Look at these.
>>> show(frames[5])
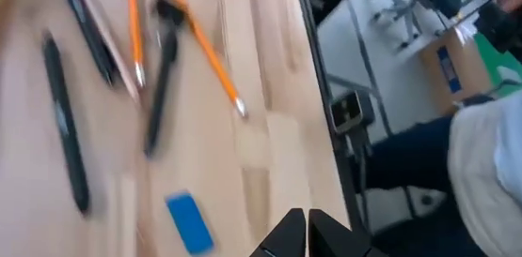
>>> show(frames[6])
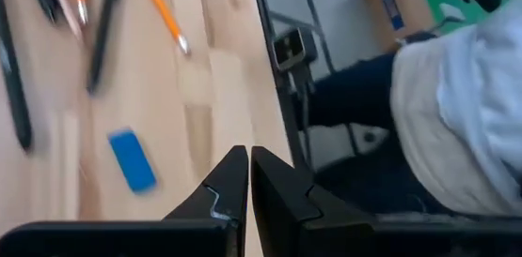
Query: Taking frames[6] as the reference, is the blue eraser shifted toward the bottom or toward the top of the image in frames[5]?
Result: toward the bottom
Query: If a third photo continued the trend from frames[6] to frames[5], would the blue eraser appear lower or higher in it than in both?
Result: lower
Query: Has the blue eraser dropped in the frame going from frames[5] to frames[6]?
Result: no
